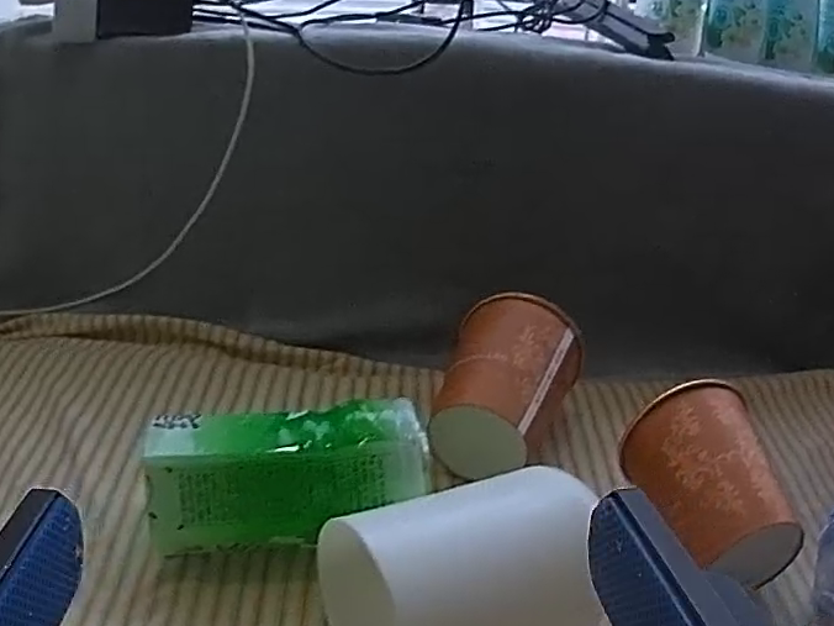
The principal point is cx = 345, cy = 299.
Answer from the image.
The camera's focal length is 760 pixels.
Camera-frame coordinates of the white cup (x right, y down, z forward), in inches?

(1.5, 3.7, 8.9)

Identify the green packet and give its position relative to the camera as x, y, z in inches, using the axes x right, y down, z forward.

(-0.8, 2.8, 11.7)

